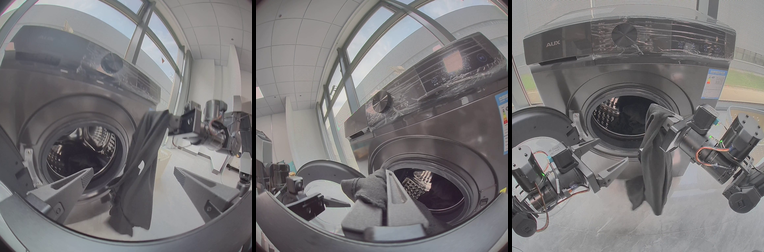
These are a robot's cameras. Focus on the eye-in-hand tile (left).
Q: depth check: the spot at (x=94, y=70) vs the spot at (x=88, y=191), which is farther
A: The spot at (x=88, y=191).
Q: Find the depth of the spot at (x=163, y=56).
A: About 50.0 inches.
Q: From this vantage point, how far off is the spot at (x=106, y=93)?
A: About 9.2 inches.
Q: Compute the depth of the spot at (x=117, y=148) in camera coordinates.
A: About 14.9 inches.
